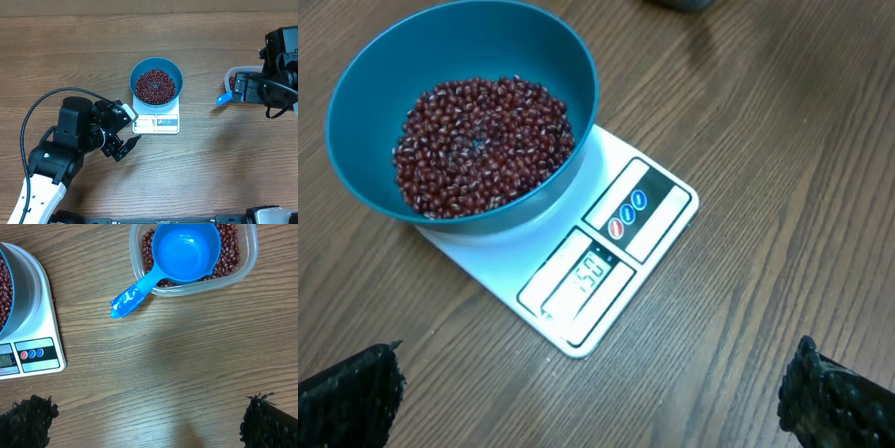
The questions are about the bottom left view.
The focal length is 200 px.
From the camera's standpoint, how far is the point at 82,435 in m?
0.37

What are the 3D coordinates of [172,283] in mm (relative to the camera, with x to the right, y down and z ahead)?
(34, -75, 290)

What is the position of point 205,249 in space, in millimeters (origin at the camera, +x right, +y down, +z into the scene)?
(78, -119, 276)

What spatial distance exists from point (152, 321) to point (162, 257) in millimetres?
107

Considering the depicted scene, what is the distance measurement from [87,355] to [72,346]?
0.03 meters

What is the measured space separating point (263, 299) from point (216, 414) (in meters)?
0.21

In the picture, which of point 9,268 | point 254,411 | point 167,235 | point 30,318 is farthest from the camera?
point 30,318

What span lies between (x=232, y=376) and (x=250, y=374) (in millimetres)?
31

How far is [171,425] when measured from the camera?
36.1 cm

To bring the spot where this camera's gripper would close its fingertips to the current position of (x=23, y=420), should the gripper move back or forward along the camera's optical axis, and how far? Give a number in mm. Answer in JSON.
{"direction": "back", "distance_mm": 20}

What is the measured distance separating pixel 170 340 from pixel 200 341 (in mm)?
51

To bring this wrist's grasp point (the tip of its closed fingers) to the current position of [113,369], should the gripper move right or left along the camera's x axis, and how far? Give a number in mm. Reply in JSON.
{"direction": "left", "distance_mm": 63}

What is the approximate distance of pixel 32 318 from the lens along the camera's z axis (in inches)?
12.73

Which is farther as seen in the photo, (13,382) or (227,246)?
(13,382)

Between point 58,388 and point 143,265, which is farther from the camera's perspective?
point 58,388

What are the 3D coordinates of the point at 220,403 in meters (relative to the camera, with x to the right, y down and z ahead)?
(0.125, 0.119, 0.352)

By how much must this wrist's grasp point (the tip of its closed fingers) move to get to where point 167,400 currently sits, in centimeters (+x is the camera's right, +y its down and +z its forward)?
(3.2, 7.9, 26.0)

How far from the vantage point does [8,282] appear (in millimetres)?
291

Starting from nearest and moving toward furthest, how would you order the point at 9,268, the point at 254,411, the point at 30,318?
the point at 254,411 → the point at 9,268 → the point at 30,318

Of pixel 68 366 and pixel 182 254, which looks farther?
pixel 68 366

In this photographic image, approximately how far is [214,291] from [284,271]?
11.6 cm

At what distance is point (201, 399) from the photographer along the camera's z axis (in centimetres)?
35.3

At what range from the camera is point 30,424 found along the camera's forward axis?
8.0 cm

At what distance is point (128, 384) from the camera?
0.35m

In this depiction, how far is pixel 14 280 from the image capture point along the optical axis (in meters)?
0.24

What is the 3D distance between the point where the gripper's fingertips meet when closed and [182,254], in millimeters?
246

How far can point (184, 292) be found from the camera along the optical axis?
0.877 ft
